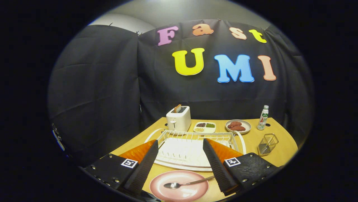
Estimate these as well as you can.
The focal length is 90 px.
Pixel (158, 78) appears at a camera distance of 938mm.
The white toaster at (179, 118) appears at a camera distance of 547mm.
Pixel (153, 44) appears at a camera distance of 868mm.
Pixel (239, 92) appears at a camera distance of 717mm.
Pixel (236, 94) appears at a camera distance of 732mm.
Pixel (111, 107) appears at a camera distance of 675mm.
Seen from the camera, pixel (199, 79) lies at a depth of 816mm.
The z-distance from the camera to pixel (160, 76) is 924mm.
